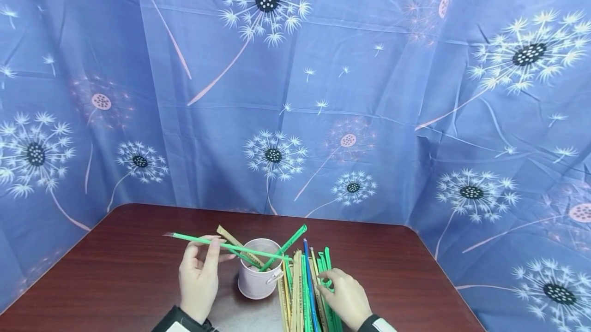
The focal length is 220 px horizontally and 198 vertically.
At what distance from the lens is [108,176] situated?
616 millimetres

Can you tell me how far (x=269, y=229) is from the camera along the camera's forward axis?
2.165 ft

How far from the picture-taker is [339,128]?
0.569m

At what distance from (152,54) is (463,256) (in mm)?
906

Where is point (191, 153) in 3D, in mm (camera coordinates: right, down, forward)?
(-268, -36, 583)

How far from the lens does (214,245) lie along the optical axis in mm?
353

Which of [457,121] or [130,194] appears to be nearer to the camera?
[457,121]

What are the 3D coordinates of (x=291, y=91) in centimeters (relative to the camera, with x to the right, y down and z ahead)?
(-0.4, -18.6, 49.4)

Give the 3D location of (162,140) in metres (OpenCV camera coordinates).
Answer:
(-0.336, -0.072, 0.568)

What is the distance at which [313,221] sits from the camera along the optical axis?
76.3 cm

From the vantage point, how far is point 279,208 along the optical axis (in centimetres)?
72.6

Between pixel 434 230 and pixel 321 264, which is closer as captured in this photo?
pixel 321 264

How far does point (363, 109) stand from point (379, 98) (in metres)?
0.045

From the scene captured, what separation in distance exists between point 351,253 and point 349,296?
0.805ft

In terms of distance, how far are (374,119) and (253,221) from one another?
0.487 meters

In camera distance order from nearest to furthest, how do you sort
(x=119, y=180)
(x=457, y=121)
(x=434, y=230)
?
(x=457, y=121), (x=119, y=180), (x=434, y=230)

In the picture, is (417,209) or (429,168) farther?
(417,209)

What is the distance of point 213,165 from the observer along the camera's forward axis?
60.7 centimetres

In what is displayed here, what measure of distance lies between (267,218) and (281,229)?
9.5 cm

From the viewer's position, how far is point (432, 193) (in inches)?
26.22

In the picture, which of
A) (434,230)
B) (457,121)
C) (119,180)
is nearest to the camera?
(457,121)

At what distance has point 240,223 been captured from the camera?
0.678 metres

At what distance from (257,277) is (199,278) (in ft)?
0.547
